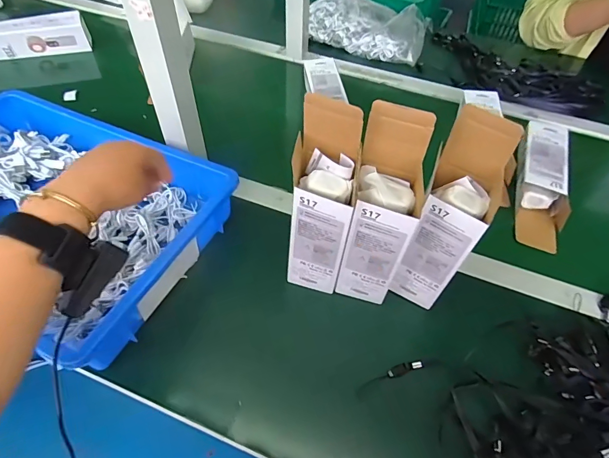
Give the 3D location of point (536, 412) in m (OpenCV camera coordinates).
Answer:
(0.245, 0.193, 0.393)

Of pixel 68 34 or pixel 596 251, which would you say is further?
pixel 596 251

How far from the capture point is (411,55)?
0.85 metres

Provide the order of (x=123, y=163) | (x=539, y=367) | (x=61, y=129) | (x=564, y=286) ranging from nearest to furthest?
(x=123, y=163)
(x=539, y=367)
(x=564, y=286)
(x=61, y=129)

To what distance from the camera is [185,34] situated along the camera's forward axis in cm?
88.2

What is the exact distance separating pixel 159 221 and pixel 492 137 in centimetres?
43.2

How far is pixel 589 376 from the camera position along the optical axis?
0.41m

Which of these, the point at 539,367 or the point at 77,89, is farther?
the point at 77,89

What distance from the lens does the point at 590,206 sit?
99.6cm

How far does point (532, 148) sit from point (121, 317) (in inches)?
25.93

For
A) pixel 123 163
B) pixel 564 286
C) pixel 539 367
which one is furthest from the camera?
pixel 564 286

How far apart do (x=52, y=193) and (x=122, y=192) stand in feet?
0.17

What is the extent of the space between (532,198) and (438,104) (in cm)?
32.1

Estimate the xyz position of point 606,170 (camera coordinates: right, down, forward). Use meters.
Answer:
(0.719, -0.139, 0.868)

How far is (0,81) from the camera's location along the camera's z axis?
2.812 feet

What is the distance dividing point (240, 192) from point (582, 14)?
2.926 ft

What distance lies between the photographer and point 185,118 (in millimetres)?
522

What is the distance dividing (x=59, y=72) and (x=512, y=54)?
3.787ft

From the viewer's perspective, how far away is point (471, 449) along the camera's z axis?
1.229 feet

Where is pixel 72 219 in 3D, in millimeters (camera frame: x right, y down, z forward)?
(-185, -8, 303)

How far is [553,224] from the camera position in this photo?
1.944ft

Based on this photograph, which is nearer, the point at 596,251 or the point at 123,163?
the point at 123,163

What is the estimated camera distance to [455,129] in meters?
0.36
